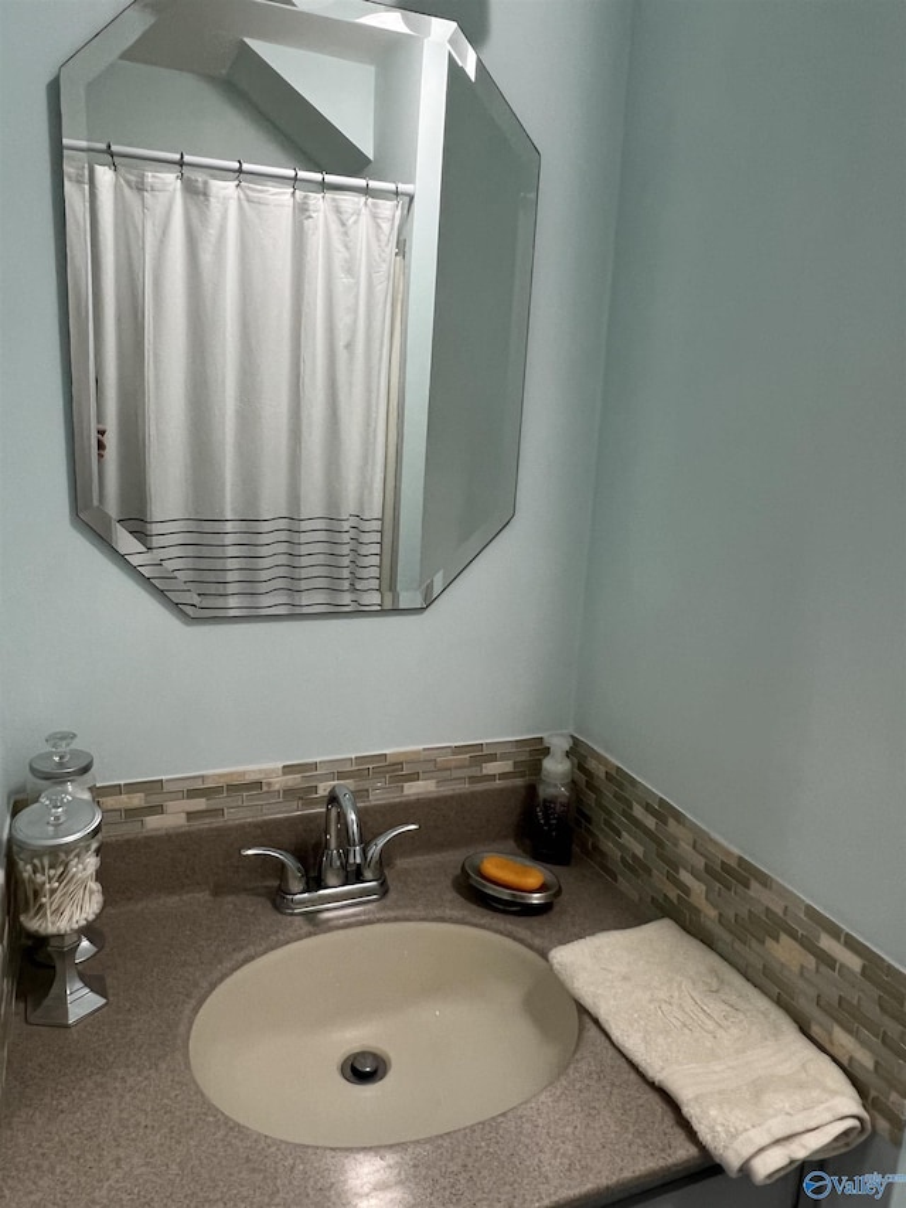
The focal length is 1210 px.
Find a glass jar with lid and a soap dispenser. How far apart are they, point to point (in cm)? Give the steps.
Glass jar with lid: at (57, 863), depth: about 128.9 cm
Soap dispenser: at (554, 805), depth: about 168.2 cm
Offset in the image plane: about 56.4 cm
Depth offset = 168.2 - 128.9 = 39.3 cm
Straight-line distance = sqrt(offset in the image plane^2 + depth offset^2) = sqrt(56.4^2 + 39.3^2) = 68.7 cm
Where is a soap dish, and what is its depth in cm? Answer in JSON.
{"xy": [507, 894], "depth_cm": 154.5}
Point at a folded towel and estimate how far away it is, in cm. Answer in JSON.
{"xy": [714, 1047], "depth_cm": 129.8}
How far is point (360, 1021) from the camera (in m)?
1.525
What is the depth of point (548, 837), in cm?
168.2
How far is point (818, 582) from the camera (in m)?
1.280
